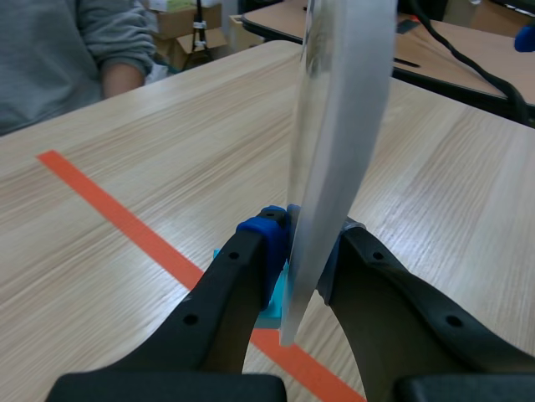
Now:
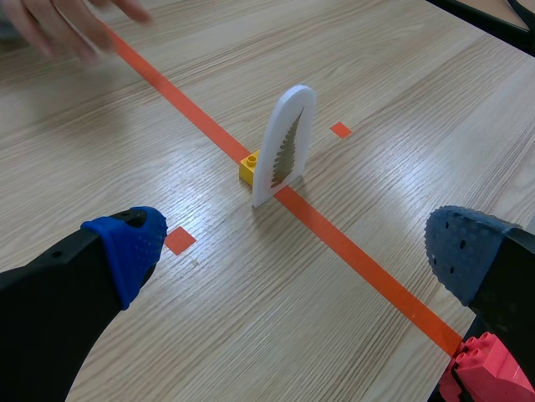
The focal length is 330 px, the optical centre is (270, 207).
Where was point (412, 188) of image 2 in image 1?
hidden
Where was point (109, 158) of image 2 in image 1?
[61, 352]
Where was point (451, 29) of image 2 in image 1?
[434, 106]
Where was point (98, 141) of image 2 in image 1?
[46, 325]
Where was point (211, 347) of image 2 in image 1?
out of view
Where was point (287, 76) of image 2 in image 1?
[277, 189]
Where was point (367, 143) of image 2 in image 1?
hidden
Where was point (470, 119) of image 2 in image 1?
[488, 208]
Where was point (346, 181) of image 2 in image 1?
hidden
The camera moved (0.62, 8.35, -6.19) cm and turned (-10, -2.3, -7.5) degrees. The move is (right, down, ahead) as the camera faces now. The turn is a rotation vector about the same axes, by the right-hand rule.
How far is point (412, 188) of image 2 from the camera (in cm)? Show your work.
Match in image 1: hidden, so can't triangulate
Depth by eye ≈ 33.2 cm
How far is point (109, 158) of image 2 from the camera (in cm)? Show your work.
Match in image 1: (61, 352)
Lens distortion: small
Without the rotation = (61, 352) rotated by (10, 2.3, 7.5) degrees = (77, 260)
Shift in y = 260 - 158 = 102 px
Pixels from centre = 260 - 207 = 53 px
Depth = (focal length * move down - pixels from centre * move ahead) / shift = (330 * 8.35 - 53 * (-6.19)) / 102 = (2755.5 - (-328.07)) / 102 = 3083.57 / 102 = 30.2 cm
